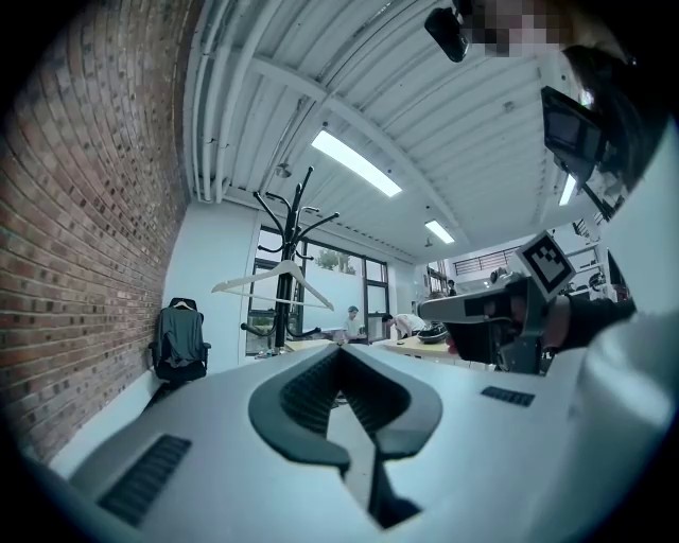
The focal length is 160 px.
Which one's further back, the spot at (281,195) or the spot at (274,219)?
the spot at (281,195)
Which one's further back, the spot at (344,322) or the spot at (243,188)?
the spot at (344,322)
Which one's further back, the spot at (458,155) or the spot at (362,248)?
the spot at (362,248)
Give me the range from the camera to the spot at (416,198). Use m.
about 2.33 m
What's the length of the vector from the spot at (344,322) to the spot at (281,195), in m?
about 2.68 m
